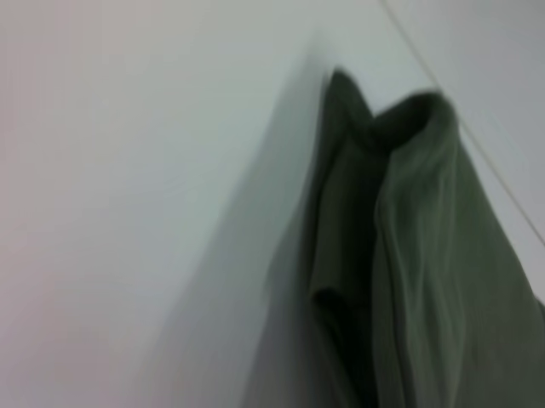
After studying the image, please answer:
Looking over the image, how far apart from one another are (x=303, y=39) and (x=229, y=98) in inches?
2.70

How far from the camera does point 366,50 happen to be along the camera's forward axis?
1.049 feet

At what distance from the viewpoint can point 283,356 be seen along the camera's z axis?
0.215 meters

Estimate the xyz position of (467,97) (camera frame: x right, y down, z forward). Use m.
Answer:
(0.170, -0.092, 0.441)

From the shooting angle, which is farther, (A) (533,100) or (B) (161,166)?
(A) (533,100)

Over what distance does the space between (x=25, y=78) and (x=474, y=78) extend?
15.81 inches

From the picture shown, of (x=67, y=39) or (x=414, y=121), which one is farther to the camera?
(x=414, y=121)

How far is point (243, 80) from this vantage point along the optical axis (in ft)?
0.743

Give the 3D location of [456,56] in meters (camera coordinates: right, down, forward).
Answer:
(0.161, -0.127, 0.443)

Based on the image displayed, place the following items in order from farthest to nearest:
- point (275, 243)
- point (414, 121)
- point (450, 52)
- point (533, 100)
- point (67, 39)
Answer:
1. point (533, 100)
2. point (450, 52)
3. point (414, 121)
4. point (275, 243)
5. point (67, 39)

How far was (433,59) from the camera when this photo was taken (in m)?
0.399

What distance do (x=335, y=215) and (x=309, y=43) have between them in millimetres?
93

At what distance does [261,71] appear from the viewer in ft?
0.778

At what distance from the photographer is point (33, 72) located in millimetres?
172

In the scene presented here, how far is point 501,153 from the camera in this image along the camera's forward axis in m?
0.475

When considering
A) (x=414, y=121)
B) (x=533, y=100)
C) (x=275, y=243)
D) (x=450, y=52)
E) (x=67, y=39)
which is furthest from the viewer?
(x=533, y=100)

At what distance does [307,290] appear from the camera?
23.5 cm

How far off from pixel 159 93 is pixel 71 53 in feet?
0.111

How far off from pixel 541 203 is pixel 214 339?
1.485 ft

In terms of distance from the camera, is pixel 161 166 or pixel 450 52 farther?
pixel 450 52

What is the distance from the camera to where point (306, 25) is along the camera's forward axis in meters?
0.273

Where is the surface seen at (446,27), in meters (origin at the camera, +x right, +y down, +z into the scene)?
(0.151, -0.151, 0.441)

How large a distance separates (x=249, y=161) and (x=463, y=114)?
266 millimetres
